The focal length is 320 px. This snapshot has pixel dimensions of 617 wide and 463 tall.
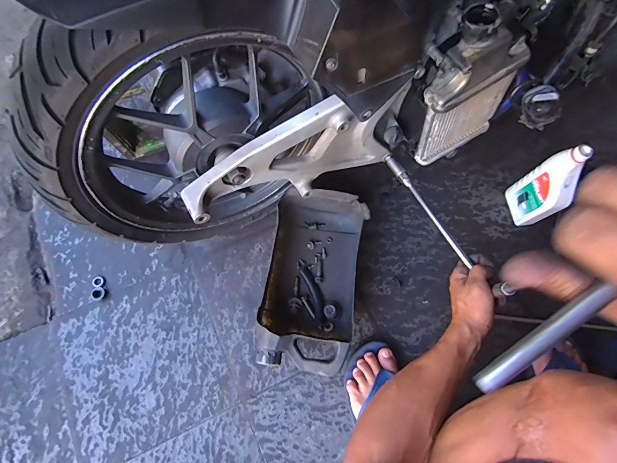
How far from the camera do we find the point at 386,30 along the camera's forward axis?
13.36 inches

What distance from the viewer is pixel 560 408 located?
249 millimetres

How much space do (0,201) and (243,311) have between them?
0.626 m

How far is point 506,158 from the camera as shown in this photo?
75.6 centimetres

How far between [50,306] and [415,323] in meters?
0.749

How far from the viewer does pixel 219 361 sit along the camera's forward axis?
631 millimetres

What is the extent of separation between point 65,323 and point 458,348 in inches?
28.33

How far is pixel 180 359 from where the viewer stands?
632mm

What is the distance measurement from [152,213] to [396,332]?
0.510m

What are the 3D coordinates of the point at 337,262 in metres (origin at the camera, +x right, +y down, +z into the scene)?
(0.062, 0.067, 0.688)

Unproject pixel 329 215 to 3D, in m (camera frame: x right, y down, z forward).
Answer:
(0.045, -0.036, 0.715)

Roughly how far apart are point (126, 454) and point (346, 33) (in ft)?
2.439

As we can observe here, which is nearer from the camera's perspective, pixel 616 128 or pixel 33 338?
pixel 33 338

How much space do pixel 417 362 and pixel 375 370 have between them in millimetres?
186

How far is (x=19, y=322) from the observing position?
65.9 centimetres

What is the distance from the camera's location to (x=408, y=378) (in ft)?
1.331

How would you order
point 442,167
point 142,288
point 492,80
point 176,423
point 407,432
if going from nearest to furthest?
point 407,432
point 492,80
point 176,423
point 142,288
point 442,167

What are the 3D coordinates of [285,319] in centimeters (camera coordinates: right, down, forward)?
(-4.6, 17.7, 65.2)

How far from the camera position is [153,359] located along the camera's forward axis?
63.1cm

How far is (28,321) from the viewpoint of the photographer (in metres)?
0.660

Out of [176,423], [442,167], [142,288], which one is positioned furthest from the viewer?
[442,167]

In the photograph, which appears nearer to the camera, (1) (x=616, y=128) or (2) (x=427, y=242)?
(2) (x=427, y=242)

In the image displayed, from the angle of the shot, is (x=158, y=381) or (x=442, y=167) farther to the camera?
(x=442, y=167)
